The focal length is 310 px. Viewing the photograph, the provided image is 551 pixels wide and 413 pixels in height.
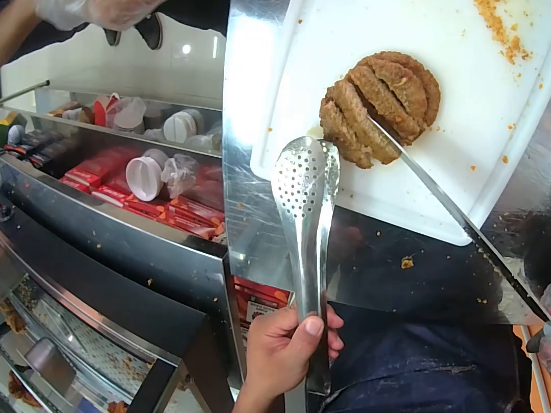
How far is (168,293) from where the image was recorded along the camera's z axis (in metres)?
0.535

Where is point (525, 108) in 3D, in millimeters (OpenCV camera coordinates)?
(213, -84, 198)

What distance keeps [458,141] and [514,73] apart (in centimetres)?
8.1

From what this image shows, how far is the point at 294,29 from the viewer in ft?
0.785

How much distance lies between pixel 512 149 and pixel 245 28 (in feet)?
0.910

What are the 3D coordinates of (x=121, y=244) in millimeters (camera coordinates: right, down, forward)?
(-284, 71, 521)

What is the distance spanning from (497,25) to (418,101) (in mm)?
98

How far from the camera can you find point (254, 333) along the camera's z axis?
305 millimetres

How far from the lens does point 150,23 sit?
1115 millimetres

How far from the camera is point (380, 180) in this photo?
282mm

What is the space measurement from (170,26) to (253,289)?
1126 mm

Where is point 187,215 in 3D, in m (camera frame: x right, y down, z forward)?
(-0.241, 0.027, 0.832)

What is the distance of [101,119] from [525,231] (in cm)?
141.1

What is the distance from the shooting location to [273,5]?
242 mm

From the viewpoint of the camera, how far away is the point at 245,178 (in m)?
0.349

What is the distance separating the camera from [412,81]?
0.671 feet

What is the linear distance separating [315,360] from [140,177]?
761 millimetres

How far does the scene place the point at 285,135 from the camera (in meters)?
0.292
